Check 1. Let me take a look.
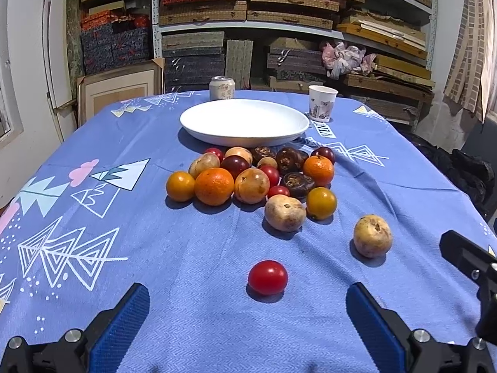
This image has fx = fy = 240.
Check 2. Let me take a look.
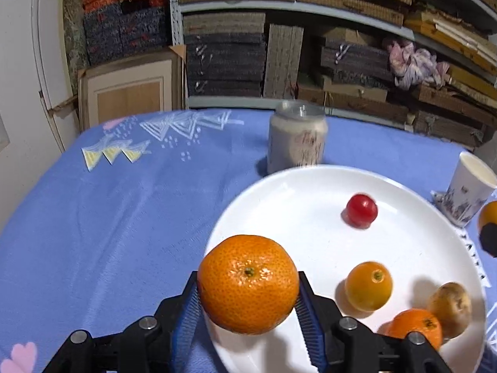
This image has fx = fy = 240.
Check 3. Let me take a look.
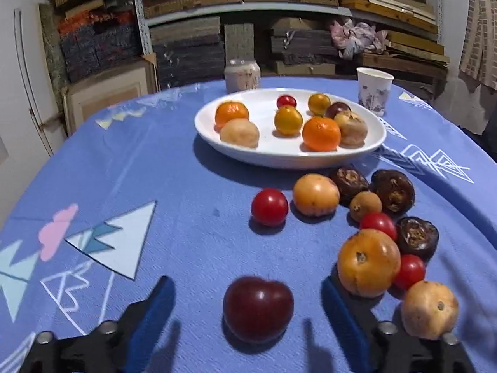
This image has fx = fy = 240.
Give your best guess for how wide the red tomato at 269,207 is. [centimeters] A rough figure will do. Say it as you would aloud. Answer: three centimetres
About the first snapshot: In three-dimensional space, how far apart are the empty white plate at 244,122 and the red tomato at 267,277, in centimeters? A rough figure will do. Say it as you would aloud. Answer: thirty-nine centimetres
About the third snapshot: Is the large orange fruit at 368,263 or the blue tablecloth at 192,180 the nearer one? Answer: the large orange fruit
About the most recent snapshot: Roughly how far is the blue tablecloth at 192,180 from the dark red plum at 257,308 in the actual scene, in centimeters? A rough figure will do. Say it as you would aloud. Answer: eighteen centimetres
